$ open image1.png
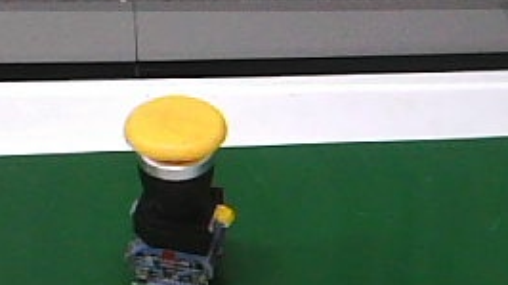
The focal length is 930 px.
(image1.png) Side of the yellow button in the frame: left.
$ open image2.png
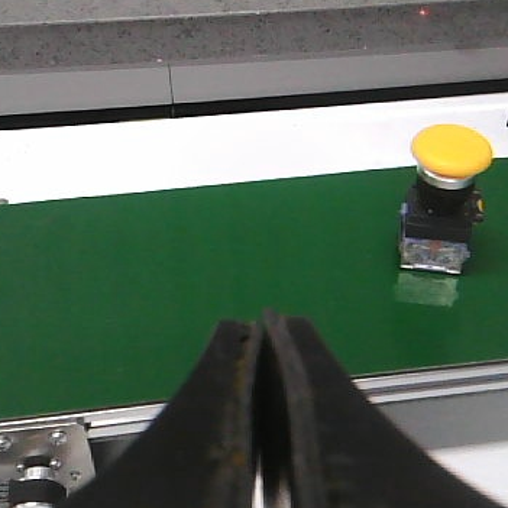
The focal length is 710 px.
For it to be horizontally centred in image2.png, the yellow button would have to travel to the left.
